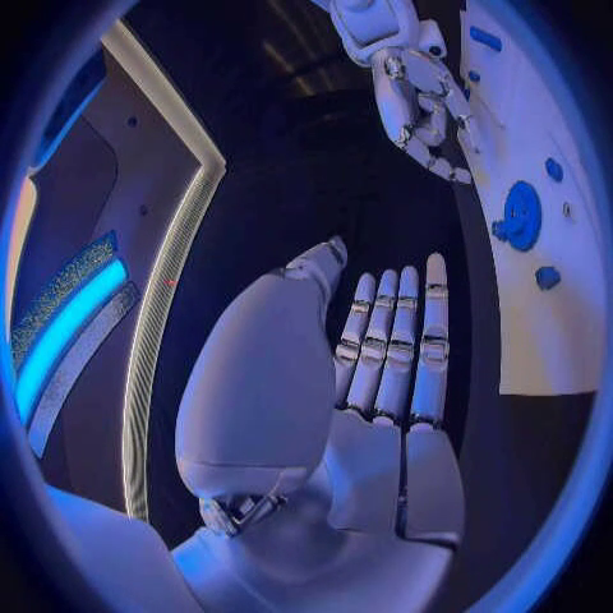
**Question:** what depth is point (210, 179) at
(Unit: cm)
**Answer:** Approx. 140.1 cm

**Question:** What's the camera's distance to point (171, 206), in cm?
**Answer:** Approx. 115.3 cm

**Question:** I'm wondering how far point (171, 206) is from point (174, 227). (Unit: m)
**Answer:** Approx. 0.184 m

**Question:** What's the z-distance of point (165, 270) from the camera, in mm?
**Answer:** Approx. 1110 mm

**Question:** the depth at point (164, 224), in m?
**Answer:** Approx. 1.112 m

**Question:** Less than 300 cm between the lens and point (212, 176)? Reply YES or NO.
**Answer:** YES

